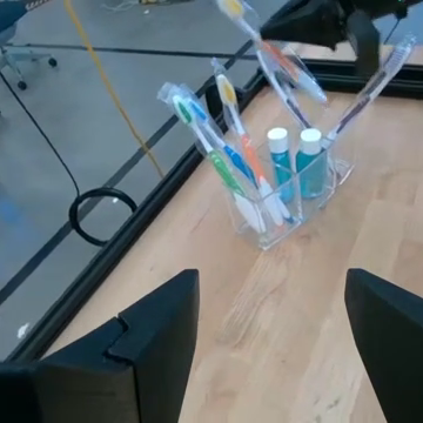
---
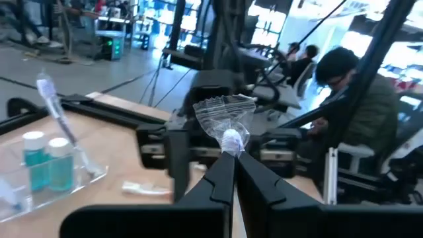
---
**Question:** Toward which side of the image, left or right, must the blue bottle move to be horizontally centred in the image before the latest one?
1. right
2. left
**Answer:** 2

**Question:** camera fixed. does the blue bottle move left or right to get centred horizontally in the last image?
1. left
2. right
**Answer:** 2

